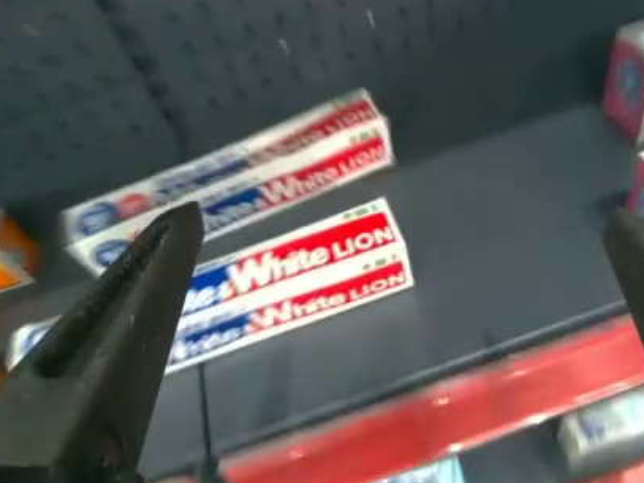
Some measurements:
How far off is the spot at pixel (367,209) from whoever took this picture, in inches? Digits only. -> 10.8
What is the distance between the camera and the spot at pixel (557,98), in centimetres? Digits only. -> 36.7
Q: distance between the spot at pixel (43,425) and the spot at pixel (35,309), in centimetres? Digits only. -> 32.3
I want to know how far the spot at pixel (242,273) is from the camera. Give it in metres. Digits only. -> 0.273
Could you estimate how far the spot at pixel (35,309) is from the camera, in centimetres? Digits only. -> 35.8
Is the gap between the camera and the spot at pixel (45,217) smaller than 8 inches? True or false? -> false
